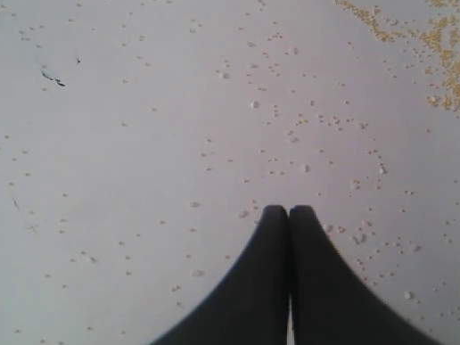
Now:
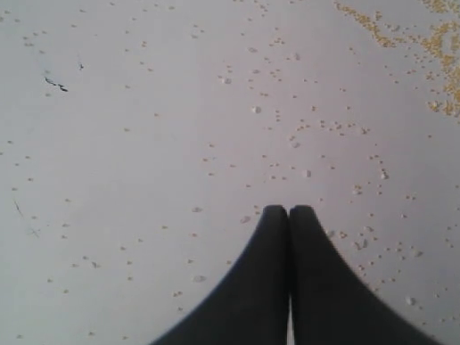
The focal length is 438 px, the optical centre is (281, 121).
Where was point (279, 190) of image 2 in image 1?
[277, 185]
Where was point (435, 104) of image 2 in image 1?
[434, 99]
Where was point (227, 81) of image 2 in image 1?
[225, 76]
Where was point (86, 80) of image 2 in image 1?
[84, 75]
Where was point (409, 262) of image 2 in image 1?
[407, 256]
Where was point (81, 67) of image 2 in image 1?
[78, 61]
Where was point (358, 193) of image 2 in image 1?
[357, 187]
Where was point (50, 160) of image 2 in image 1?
[47, 155]
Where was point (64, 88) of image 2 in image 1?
[61, 83]
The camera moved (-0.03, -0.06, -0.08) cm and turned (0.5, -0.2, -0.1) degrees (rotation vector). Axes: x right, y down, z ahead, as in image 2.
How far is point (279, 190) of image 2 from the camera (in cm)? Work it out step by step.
Match in image 1: (277, 185)
Lens distortion: small
Corrected for the turn = (277, 185) rotated by (-0.5, 0.2, 0.1) degrees = (278, 189)
Parallax in x = 278 - 279 = -1 px, too small to triangulate
Depth by eye ≈ 26.1 cm
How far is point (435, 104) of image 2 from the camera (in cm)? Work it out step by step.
Match in image 1: (434, 99)
Lens distortion: small
Corrected for the turn = (434, 99) rotated by (-0.5, 0.2, 0.1) degrees = (436, 103)
Parallax in x = 436 - 435 = 1 px, too small to triangulate
Depth by eye ≈ 29.1 cm
